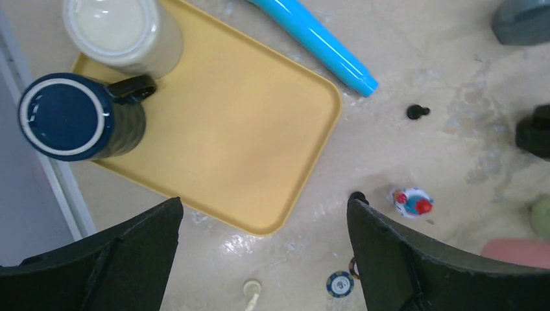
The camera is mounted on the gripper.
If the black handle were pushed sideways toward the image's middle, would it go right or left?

right

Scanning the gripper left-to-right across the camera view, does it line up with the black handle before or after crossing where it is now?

before

